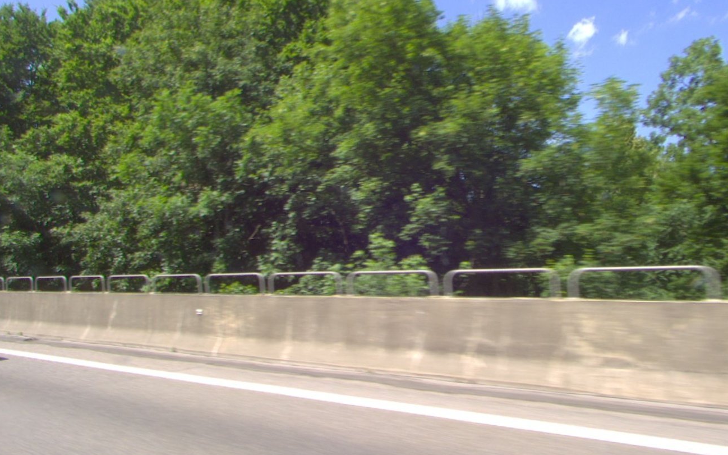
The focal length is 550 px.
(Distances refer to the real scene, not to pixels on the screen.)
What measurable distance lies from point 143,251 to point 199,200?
2945 millimetres

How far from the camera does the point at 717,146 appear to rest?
53.7 ft

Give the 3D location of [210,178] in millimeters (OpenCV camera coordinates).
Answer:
(-6219, -1871, 23192)

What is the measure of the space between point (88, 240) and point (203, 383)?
1665cm

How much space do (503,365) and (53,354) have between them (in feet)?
31.0

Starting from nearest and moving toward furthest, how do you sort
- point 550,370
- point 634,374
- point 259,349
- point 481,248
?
point 634,374 < point 550,370 < point 259,349 < point 481,248

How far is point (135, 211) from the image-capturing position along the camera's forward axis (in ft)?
65.3

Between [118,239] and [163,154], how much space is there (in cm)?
369

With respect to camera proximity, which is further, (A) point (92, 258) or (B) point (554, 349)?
(A) point (92, 258)

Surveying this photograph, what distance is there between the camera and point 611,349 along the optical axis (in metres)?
6.73

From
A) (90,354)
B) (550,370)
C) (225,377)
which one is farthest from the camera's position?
(90,354)

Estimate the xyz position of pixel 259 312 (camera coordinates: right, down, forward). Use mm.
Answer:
(-1970, 1560, 10505)

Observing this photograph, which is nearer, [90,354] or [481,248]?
[90,354]

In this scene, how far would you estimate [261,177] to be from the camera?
18417 mm

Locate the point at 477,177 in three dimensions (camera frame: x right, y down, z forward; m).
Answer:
(2.75, -1.15, 13.26)

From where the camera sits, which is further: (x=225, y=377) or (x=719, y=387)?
(x=225, y=377)

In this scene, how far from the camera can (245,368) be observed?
9418 mm

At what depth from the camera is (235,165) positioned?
63.8 ft

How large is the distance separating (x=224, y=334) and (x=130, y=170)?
35.1ft

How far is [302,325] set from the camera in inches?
387

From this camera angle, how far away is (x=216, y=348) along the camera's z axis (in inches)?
432

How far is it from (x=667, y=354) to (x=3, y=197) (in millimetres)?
31396

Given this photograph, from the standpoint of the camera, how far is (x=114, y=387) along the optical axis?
8.08 meters
